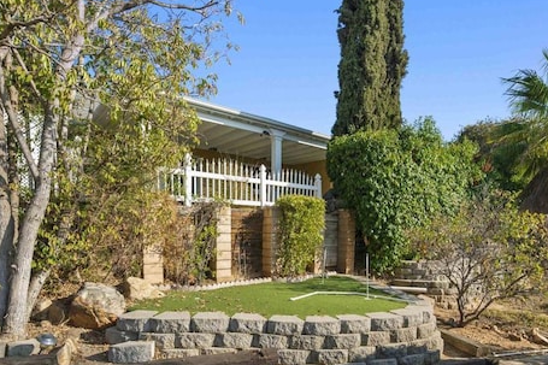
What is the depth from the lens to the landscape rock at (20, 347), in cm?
353.3
